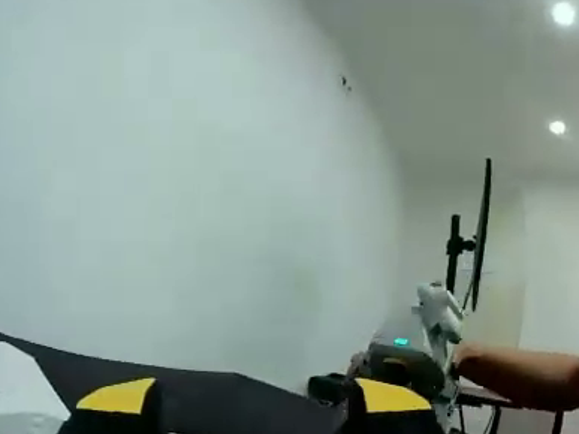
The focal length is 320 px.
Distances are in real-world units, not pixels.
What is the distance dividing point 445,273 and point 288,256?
5.710 feet

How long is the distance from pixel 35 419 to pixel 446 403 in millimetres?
371

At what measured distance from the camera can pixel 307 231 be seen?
130.1 centimetres

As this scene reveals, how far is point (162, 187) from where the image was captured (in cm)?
74.3

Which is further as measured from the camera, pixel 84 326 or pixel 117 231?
pixel 117 231

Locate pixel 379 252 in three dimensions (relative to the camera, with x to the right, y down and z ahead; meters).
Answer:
(0.598, 0.223, 2.035)

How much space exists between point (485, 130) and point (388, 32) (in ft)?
3.457

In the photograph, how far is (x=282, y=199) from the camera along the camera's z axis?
3.795 feet

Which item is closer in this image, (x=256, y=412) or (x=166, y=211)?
(x=256, y=412)

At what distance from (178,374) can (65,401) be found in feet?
1.428

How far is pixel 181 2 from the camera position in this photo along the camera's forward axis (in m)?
0.778

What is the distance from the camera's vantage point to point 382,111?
214.4cm

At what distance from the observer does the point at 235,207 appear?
961 millimetres

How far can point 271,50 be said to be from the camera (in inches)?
45.04

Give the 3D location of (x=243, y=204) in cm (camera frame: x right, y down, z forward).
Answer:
(-14.5, -4.0, 98.6)

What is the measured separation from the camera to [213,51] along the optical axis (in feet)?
2.919

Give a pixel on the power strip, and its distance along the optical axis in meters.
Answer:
[17, 392], 0.186 meters
